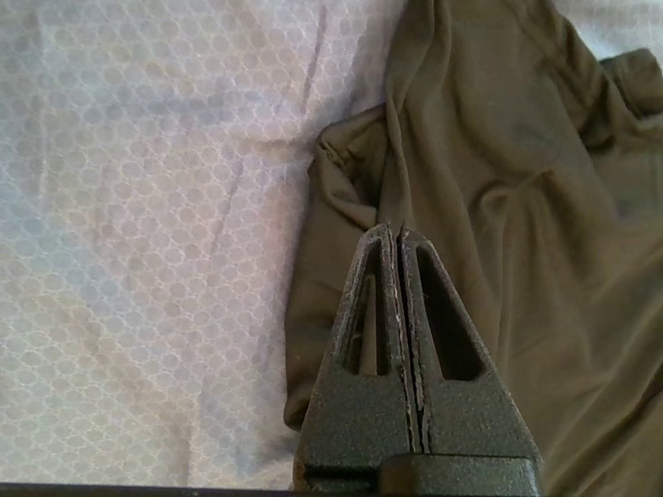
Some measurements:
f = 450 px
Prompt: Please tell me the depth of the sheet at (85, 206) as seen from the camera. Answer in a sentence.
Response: By my estimate, the sheet at (85, 206) is 18.3 centimetres from the camera.

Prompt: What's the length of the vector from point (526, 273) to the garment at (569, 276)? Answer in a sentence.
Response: The distance from point (526, 273) to the garment at (569, 276) is 3.0 centimetres.

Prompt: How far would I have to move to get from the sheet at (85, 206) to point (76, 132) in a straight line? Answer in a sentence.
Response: A straight line from the sheet at (85, 206) to point (76, 132) would be 2.9 centimetres long.

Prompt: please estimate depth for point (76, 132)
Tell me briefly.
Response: The z-distance from the camera to point (76, 132) is 18.0 centimetres.

